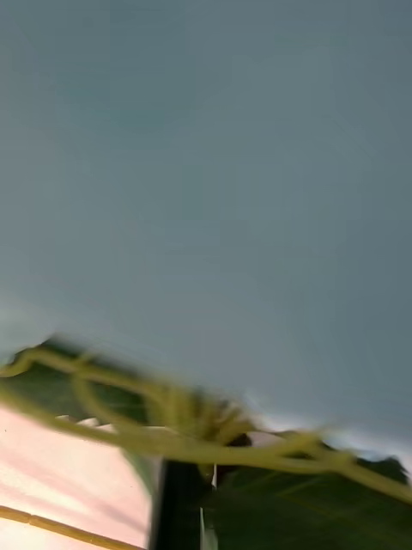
Input: What is the depth value of the spot at (68, 495)? Round it. Say it as you would aloud.
Output: Fifteen centimetres.
Input: Depth estimate for the spot at (34, 438), please. Round it. Say it as you would aloud.
Output: Fourteen centimetres.
Input: depth of the spot at (31, 449)
Round it. Say it as you would aloud.
Output: Fifteen centimetres.
